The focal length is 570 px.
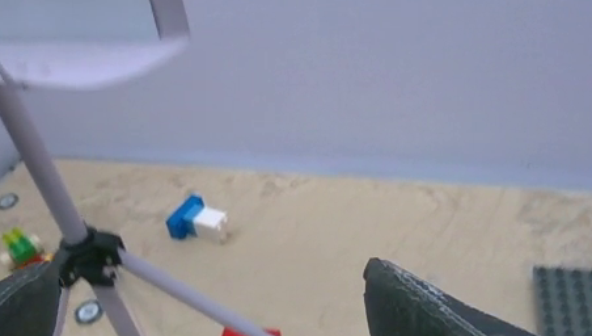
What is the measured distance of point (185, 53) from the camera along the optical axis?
33.64 inches

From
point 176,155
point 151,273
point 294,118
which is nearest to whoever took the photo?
point 151,273

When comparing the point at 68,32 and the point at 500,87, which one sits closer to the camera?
the point at 68,32

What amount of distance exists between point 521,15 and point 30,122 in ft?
1.821

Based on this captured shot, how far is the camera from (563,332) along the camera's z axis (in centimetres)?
58.5

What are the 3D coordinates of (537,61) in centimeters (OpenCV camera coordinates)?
(27.7, -12.3, 71.7)

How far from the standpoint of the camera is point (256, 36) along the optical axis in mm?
803

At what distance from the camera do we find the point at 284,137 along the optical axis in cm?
88.8

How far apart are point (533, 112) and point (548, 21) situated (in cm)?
11.6

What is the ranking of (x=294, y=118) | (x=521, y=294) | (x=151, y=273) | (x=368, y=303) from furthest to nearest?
(x=294, y=118), (x=521, y=294), (x=151, y=273), (x=368, y=303)

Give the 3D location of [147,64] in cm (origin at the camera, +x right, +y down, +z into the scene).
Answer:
(-5.4, -3.7, 20.2)

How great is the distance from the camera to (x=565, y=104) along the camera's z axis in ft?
2.426

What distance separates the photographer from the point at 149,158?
988 millimetres

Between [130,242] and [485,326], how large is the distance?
0.761 metres

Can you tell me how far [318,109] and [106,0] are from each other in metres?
0.638

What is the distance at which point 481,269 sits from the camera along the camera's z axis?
0.685 m

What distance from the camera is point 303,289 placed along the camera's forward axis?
0.694 meters

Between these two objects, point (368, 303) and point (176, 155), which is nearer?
point (368, 303)

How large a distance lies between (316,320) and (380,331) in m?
0.535

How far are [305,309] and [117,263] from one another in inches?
11.37

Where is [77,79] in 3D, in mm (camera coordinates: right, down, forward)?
(-81, -33, 204)

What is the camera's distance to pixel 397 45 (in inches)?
29.68

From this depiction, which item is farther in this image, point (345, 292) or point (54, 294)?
point (345, 292)
